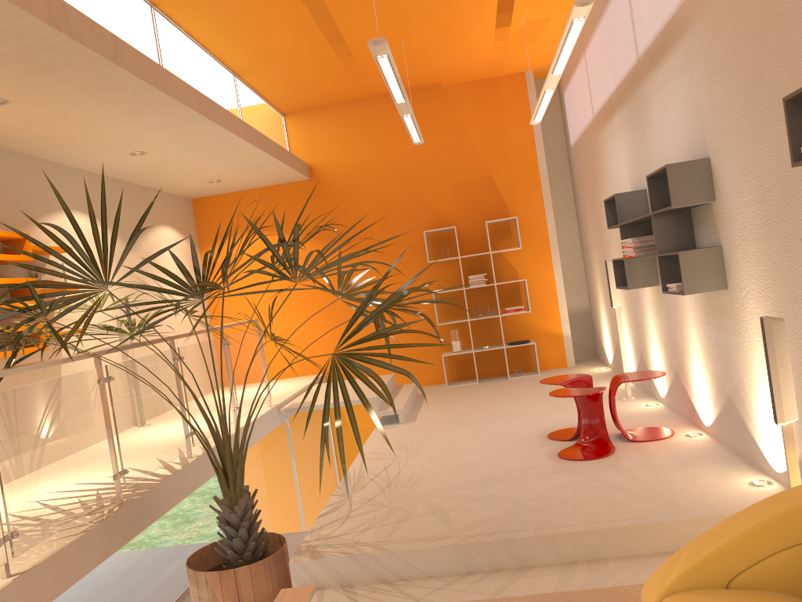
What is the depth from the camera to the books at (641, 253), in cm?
541.9
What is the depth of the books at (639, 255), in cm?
541.5
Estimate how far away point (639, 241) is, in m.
5.411
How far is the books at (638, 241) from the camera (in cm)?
542.7
